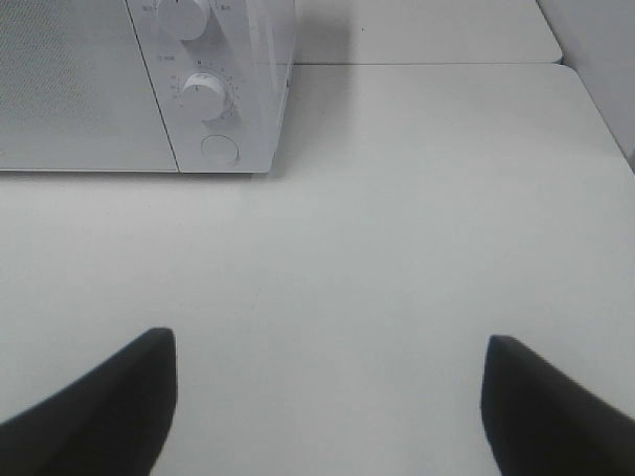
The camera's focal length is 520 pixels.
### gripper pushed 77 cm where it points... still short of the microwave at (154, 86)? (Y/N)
N

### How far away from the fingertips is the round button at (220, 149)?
approx. 41.7 cm

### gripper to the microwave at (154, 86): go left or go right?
left

